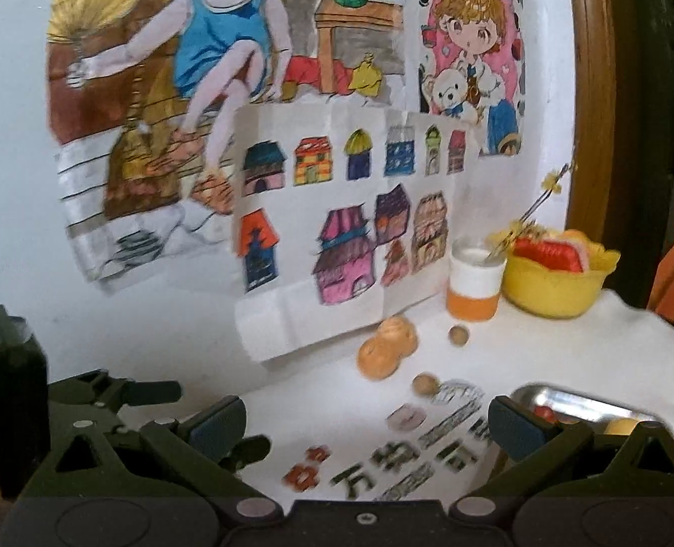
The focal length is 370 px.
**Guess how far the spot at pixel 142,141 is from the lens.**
274 mm

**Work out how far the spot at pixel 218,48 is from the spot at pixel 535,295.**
508 mm

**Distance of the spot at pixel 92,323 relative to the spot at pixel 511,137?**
629 mm

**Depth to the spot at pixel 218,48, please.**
279 mm

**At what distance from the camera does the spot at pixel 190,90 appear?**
282 mm

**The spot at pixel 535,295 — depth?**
496 mm

